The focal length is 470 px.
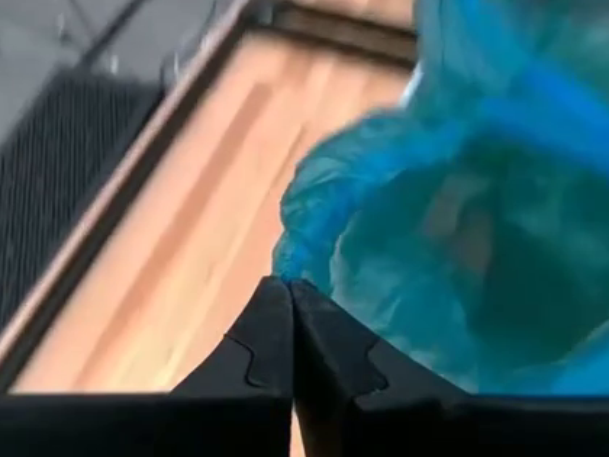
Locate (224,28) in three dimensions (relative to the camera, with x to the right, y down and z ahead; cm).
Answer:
(-11.4, -28.3, 65.0)

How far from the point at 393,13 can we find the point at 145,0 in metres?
1.563

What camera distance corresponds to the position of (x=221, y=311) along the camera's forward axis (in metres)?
0.482

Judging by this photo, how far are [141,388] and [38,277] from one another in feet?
1.196

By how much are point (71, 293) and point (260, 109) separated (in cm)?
32.2

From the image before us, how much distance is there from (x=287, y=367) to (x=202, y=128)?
1.838 feet

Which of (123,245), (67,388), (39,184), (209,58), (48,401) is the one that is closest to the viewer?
(48,401)

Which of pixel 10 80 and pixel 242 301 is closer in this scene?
pixel 242 301

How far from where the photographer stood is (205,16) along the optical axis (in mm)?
1837

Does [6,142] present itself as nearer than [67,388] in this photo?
No

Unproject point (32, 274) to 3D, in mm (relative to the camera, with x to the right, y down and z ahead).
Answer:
(-427, 73, 693)

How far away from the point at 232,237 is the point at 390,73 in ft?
1.034

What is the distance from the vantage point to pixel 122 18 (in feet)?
5.985

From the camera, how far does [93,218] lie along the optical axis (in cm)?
51.3

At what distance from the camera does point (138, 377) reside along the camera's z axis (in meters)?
0.447

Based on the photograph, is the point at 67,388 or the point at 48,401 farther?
the point at 67,388

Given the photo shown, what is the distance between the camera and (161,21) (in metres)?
1.820

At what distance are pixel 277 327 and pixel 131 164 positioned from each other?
0.521 metres

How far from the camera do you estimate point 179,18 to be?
6.006ft

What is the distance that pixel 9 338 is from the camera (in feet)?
1.467

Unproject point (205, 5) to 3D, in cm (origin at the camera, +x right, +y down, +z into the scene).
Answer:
(-40.7, -91.4, 187.0)

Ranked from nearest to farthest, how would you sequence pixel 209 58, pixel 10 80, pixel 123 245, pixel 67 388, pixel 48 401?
pixel 48 401 → pixel 67 388 → pixel 123 245 → pixel 209 58 → pixel 10 80

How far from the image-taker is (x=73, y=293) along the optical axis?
483 mm
